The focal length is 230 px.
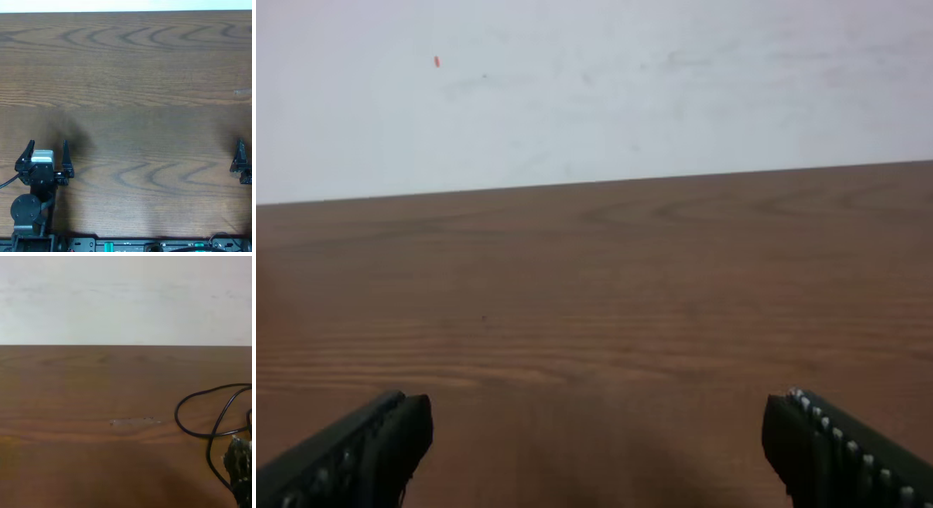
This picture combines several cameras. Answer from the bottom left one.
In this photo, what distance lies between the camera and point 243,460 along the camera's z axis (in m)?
0.089

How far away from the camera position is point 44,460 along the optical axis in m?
0.286

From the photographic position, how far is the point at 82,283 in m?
0.532

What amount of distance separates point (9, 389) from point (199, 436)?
13.42 inches

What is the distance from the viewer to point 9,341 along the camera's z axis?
582 mm

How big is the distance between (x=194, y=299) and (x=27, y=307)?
16.47 inches

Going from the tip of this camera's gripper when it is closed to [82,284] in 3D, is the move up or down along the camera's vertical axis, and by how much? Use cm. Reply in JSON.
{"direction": "up", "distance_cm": 26.7}

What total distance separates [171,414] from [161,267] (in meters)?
0.355

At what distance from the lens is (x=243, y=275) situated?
0.565 meters

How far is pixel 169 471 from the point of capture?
0.943 ft

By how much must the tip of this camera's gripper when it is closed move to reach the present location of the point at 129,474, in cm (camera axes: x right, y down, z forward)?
(1.1, 7.9, 18.6)

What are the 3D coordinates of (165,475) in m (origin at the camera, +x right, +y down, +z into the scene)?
(0.048, 0.115, 0.283)

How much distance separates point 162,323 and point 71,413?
1.194 feet

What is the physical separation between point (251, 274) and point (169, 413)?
425 millimetres

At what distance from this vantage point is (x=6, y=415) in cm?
35.0

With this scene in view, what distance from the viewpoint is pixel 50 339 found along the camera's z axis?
0.593 metres

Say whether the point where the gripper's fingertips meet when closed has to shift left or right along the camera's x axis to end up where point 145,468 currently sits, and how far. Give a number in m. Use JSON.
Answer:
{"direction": "right", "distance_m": 0.032}

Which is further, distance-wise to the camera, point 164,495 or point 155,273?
point 155,273

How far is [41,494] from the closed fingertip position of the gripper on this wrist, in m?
0.198

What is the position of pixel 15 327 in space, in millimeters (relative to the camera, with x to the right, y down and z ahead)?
(-286, -142, 564)

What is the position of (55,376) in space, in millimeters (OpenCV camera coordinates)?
(-147, -11, 463)

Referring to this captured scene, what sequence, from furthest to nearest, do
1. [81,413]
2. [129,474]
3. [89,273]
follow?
[89,273] → [81,413] → [129,474]

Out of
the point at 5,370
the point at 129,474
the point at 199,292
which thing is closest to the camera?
the point at 129,474

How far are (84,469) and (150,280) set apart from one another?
45.6 centimetres

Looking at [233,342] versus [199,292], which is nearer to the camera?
[199,292]

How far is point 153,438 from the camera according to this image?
335 mm

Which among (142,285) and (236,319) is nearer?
(142,285)
